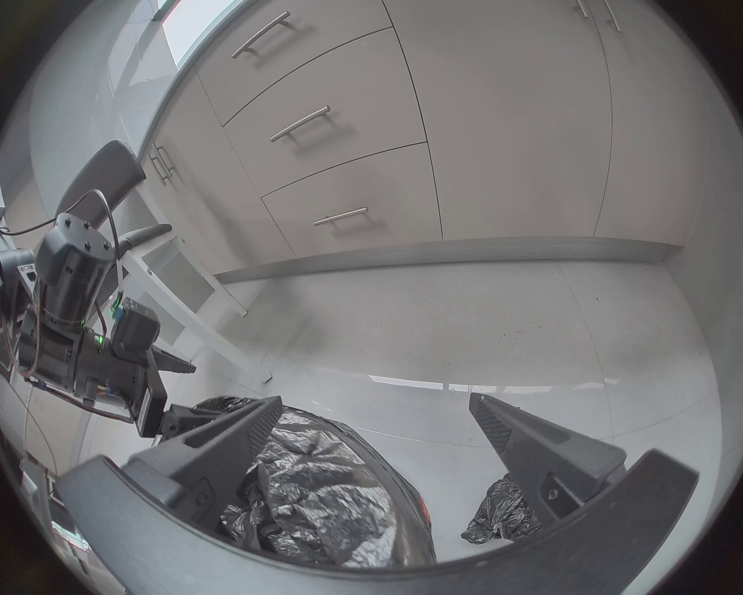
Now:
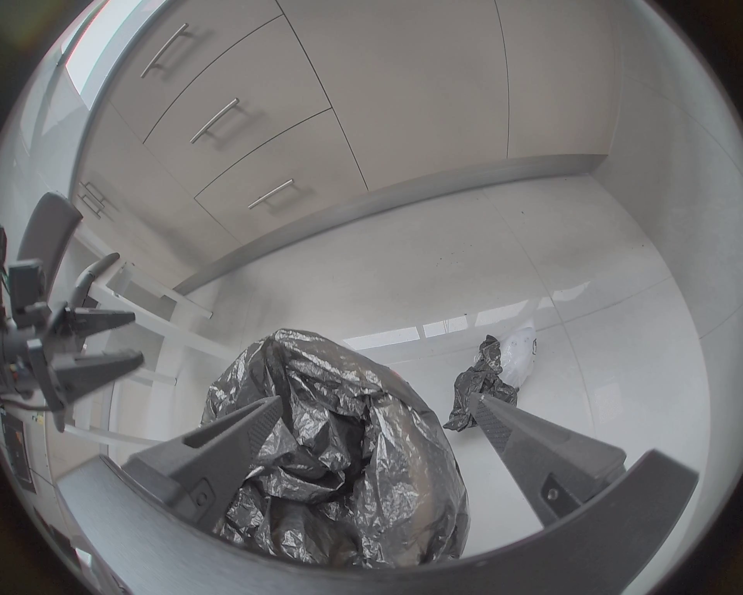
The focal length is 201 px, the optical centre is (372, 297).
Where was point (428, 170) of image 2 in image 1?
[511, 232]
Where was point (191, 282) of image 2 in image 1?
[235, 274]
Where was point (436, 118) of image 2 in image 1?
[533, 179]
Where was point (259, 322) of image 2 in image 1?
[290, 341]
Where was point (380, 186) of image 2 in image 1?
[457, 237]
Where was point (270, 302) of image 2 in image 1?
[308, 324]
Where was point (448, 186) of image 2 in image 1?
[525, 252]
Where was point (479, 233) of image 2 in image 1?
[550, 314]
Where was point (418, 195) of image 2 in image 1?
[492, 255]
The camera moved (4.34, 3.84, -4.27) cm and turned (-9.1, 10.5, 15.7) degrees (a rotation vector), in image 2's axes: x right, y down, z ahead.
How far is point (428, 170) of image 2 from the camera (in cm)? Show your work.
Match in image 1: (511, 232)
Lens distortion: too large to triangulate
Estimated depth ≈ 44.5 cm
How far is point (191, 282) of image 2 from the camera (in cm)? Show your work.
Match in image 1: (235, 274)
Lens distortion: too large to triangulate
Estimated depth ≈ 80.5 cm
